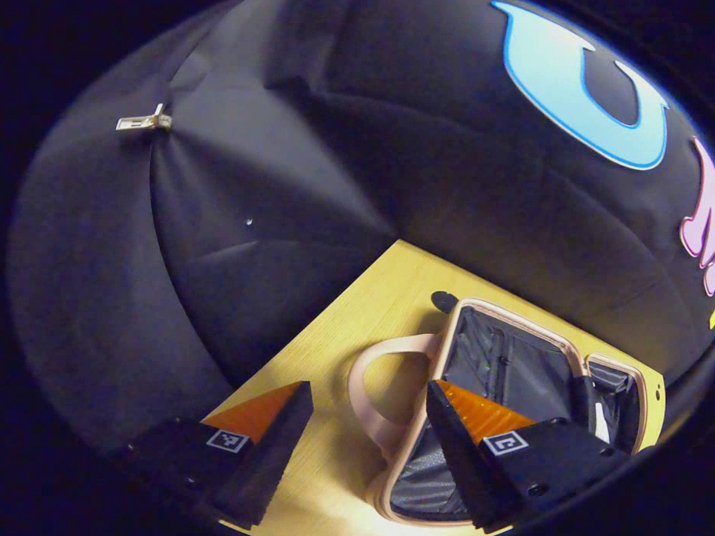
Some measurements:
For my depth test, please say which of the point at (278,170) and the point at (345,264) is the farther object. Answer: point at (345,264)
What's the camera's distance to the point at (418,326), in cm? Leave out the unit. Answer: 33.1
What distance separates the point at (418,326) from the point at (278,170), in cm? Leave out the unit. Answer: 35.5
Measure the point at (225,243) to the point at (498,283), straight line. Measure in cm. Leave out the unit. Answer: 53.7
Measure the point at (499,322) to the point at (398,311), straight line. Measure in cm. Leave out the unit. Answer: 14.6
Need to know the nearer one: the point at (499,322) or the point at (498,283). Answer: point at (499,322)
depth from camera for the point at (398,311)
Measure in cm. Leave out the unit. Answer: 34.9
